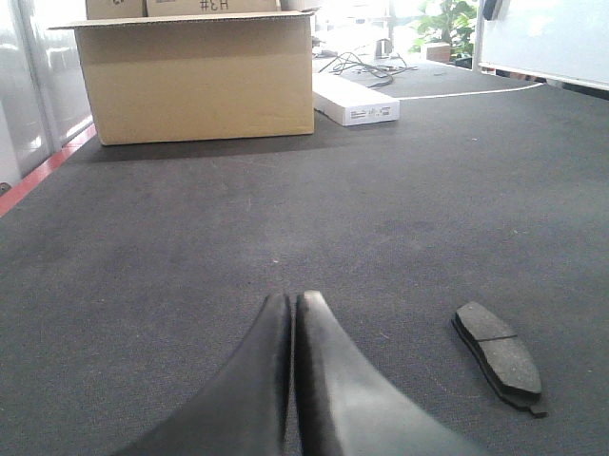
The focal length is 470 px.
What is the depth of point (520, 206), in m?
0.611
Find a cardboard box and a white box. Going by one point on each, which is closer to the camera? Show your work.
Cardboard box: at (185, 78), depth ~ 95.7 cm
White box: at (349, 104), depth ~ 108.0 cm
Compare the depths: 95.7 < 108.0
Answer: cardboard box
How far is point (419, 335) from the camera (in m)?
0.387
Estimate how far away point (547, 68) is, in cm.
146.4
